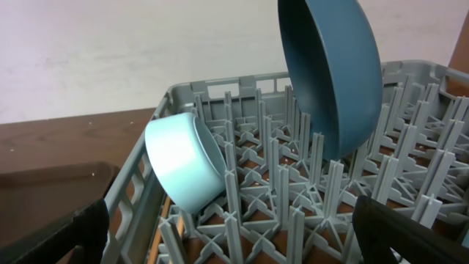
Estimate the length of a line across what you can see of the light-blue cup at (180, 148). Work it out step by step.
True size ≈ 10.4 cm
Opposite edges: (165, 117), (208, 204)
Size in the image = sqrt((208 - 165)^2 + (204 - 117)^2) = 97 px
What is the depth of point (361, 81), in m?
0.18
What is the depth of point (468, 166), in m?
0.31
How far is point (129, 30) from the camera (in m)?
0.53
